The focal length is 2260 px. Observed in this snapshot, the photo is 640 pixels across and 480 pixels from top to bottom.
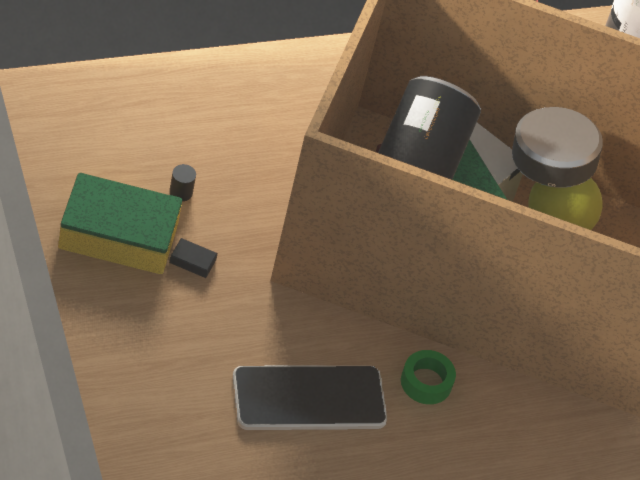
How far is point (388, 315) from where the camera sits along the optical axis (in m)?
2.170

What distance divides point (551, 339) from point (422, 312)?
12.6 centimetres

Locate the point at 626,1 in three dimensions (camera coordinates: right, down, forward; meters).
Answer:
(0.325, -0.253, 2.389)

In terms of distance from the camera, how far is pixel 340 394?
6.925 ft

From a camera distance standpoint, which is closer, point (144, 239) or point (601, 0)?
point (144, 239)

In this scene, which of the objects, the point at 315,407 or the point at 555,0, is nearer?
the point at 315,407

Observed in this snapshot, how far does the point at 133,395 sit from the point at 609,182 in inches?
21.89

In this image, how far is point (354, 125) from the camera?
2325 millimetres

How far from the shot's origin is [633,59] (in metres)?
2.170

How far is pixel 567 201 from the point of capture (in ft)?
7.174

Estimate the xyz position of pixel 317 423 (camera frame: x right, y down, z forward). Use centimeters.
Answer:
(-0.2, 17.0, 208.7)

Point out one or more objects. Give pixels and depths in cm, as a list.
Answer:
- cap (183, 182): 220.8 cm

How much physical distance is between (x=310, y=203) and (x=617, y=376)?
33.4 cm

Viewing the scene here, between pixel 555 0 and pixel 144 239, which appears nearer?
pixel 144 239

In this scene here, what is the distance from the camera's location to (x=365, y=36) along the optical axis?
2.144m

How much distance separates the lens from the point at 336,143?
2018 mm

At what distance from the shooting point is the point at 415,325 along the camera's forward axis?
7.112ft

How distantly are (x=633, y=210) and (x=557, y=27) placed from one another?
0.244 meters
